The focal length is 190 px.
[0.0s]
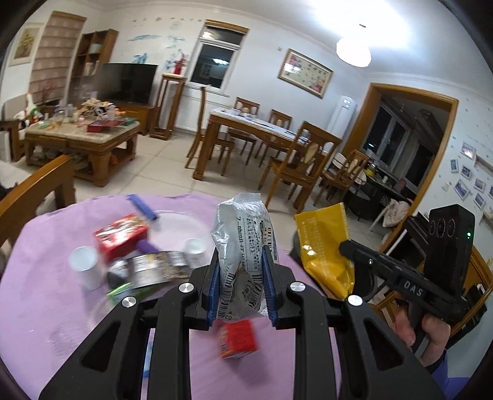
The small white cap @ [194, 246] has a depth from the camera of 1.0 feet.
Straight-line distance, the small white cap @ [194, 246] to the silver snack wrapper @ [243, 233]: 0.8 feet.
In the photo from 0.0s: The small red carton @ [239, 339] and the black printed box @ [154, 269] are 0.5 feet apart.
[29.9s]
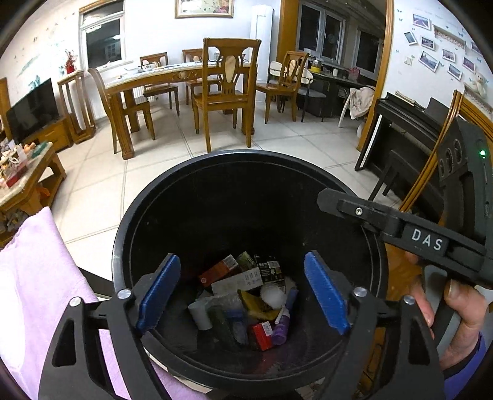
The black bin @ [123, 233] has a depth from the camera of 0.5 feet.
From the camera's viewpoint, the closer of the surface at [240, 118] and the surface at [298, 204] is the surface at [298, 204].
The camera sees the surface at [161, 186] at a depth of 0.7 feet.
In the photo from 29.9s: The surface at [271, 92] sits 6.9 feet from the camera.
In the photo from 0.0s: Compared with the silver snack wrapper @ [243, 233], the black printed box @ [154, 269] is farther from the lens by 0.4 feet.
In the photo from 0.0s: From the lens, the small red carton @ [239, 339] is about 0.5 feet away.
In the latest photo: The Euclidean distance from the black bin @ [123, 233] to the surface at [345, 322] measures 0.6 feet.
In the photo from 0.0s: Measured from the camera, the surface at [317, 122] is 10.7 feet away.
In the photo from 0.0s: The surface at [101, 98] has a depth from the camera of 7.7 feet.
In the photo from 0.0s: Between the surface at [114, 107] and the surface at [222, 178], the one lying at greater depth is the surface at [222, 178].
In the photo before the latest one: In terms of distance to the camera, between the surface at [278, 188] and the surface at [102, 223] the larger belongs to the surface at [278, 188].
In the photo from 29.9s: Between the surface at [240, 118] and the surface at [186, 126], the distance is 2.2 feet.
